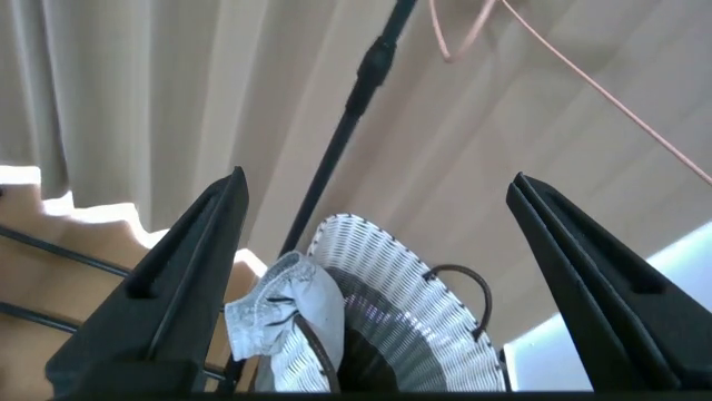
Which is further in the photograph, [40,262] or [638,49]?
[40,262]

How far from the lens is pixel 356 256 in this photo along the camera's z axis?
2.599 ft

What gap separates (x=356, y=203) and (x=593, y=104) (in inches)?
19.39

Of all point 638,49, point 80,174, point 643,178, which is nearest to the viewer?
point 638,49

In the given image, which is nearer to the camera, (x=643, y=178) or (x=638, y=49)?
(x=638, y=49)

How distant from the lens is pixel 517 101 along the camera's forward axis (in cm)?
62.1

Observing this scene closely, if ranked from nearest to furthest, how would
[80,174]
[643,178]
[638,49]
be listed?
[638,49] → [643,178] → [80,174]

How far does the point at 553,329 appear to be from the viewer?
3.320 ft

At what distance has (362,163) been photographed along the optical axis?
29.92 inches

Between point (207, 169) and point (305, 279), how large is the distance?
489 mm

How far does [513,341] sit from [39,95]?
1.387m

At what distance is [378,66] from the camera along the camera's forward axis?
14.31 inches

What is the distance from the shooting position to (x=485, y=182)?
0.741 metres

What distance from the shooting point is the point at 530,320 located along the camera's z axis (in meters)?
1.055

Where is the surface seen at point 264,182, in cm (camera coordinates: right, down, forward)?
(-20.6, -4.3, 84.7)

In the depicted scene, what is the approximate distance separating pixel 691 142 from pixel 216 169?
0.940 m

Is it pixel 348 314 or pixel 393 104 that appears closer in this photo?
pixel 393 104

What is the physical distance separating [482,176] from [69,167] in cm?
95.9

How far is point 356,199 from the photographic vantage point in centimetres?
83.4

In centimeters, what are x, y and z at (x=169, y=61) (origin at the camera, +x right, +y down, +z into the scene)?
(-34.1, -25.9, 67.1)

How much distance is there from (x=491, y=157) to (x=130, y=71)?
721 mm

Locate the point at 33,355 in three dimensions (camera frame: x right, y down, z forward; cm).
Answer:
(-65.2, 31.7, 73.3)

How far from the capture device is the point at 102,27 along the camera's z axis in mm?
645
